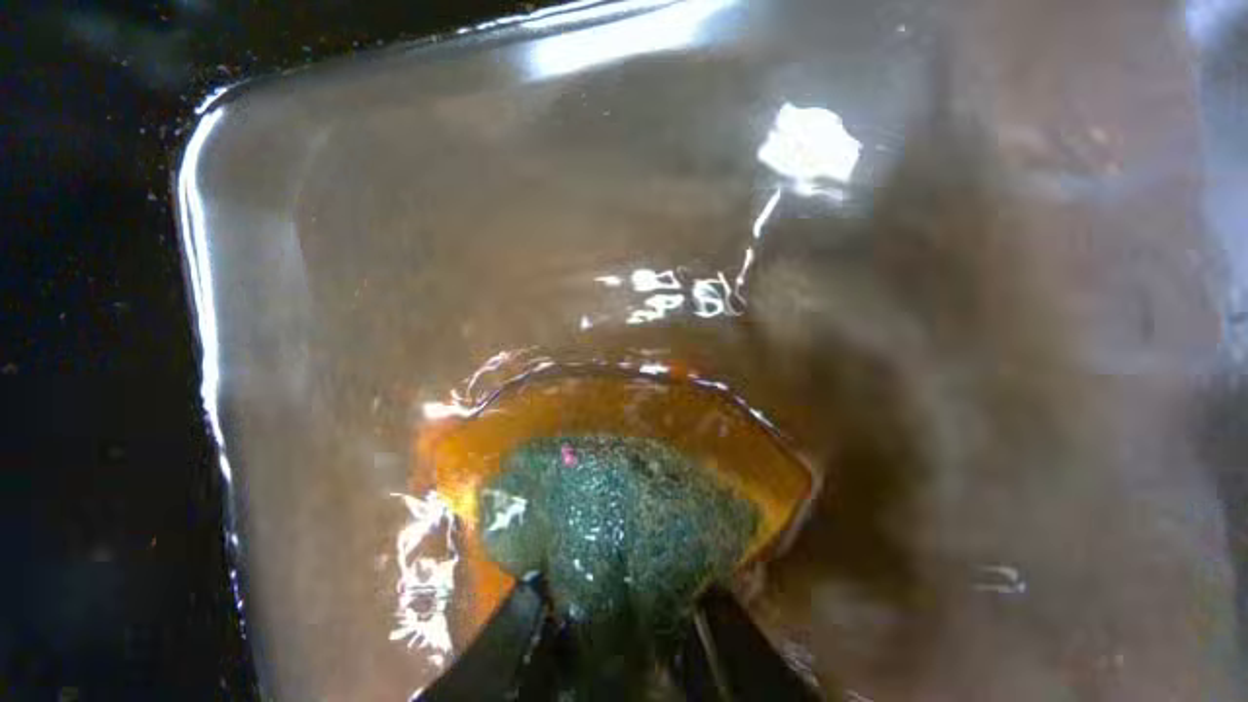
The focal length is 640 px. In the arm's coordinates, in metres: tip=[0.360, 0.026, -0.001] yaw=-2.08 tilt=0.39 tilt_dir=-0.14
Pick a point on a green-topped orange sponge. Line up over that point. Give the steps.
Green-topped orange sponge: pixel (624, 515)
Going straight down, the gripper lands at: (617, 580)
Error right in the picture: about 0.004 m
Error up in the picture: about 0.016 m
Picture right, in the arm's axes = (cos(yaw), sin(yaw)) = (cos(-2.08), sin(-2.08)) = (-0.487, -0.873)
Picture up, in the arm's axes = (-sin(yaw), cos(yaw)) = (0.873, -0.487)
Move = error right * picture right + error up * picture up = 0.004 * (-0.487, -0.873) + 0.016 * (0.873, -0.487) = (0.012, -0.011) m
Goal = tip + move = (0.360, 0.026) + (0.012, -0.011) = (0.372, 0.015) m
Length of the move = sqrt(0.012^2 + (-0.011)^2) = 0.016 m
Lined up before moving (within 0.02 m)? 0.016 < 0.02, so yes
